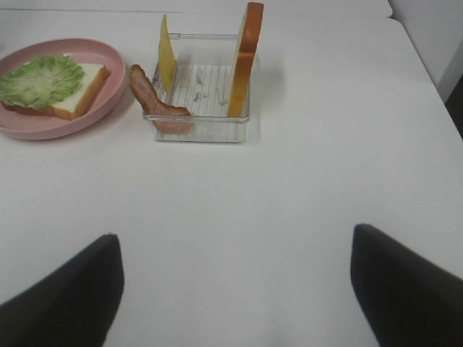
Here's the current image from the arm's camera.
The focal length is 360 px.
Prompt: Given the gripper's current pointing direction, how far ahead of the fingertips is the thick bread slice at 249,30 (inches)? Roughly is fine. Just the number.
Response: 14

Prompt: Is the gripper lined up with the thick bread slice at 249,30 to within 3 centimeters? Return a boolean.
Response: false

